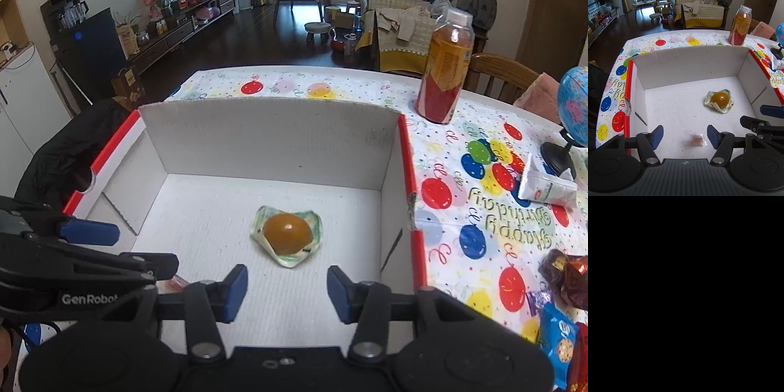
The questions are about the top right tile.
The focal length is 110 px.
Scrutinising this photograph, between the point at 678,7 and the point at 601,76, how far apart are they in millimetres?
2004

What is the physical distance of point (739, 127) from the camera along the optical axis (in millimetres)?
240

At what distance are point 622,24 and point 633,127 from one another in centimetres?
343.9

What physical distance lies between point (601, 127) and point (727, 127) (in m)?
0.32

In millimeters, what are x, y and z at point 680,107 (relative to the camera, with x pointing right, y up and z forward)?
(-13, -23, 263)

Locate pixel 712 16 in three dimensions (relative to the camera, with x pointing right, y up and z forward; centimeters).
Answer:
(44.6, 139.0, 151.0)

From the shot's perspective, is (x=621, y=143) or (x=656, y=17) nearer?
(x=621, y=143)

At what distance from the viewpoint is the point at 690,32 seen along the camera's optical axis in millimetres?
458

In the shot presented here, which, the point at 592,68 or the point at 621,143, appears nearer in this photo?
the point at 621,143

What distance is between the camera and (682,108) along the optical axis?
26.3 centimetres

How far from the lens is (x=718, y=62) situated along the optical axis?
262 mm

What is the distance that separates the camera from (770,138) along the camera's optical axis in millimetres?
78

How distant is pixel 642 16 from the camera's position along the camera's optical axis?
247.7 cm

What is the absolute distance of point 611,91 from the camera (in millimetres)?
281

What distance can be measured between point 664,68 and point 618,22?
3.76 m

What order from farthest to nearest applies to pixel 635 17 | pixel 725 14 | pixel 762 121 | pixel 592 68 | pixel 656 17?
pixel 635 17 > pixel 656 17 > pixel 725 14 > pixel 592 68 > pixel 762 121

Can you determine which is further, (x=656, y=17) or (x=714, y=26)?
(x=656, y=17)

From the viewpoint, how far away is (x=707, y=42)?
0.41 m

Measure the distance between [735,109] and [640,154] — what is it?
253 mm

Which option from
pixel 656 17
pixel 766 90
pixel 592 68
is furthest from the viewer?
pixel 656 17

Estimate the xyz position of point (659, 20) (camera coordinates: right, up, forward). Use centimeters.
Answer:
(-62.7, 185.5, 220.4)

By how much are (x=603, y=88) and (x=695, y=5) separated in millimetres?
1767

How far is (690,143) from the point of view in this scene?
222 mm
